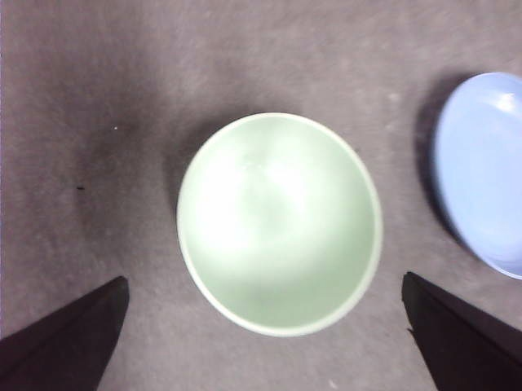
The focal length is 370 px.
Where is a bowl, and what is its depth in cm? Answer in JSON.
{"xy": [280, 221], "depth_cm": 27.6}
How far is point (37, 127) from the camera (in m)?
0.241
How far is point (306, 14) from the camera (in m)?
0.328
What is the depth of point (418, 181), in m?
0.341
